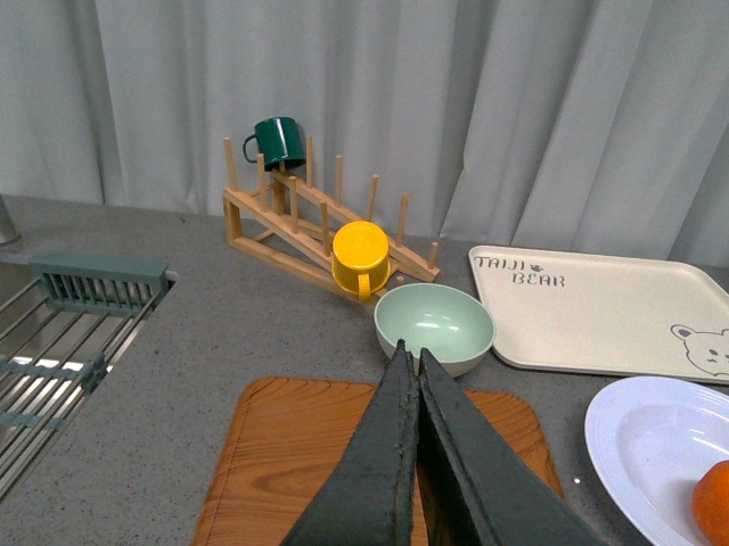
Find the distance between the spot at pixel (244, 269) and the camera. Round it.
27 in.
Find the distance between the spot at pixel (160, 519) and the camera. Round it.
14 in.
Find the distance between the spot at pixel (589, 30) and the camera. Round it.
23 in.
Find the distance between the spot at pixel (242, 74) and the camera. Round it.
27 in.
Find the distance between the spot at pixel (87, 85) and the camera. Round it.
29 in.
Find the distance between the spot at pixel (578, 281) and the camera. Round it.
28 in.
